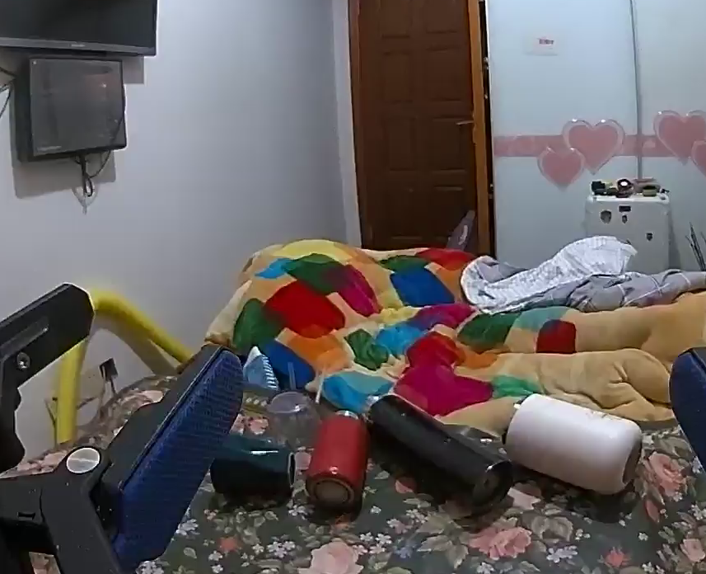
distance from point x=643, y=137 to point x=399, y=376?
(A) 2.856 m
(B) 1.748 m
B
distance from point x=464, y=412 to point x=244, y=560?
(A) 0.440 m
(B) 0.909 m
A
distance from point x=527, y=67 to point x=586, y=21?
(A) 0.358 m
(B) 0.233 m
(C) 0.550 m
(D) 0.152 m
A
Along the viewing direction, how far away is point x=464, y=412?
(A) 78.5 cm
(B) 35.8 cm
A
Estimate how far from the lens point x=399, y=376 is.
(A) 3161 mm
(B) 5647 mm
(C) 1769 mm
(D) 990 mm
D
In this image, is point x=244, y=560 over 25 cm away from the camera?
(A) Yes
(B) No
A
